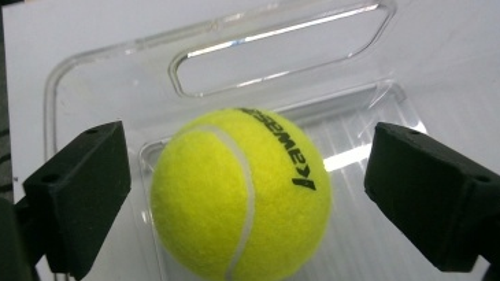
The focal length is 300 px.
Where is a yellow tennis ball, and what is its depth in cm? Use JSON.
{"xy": [240, 196], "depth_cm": 8.3}
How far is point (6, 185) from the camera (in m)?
0.87
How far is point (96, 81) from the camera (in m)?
0.17
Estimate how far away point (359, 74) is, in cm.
16.5
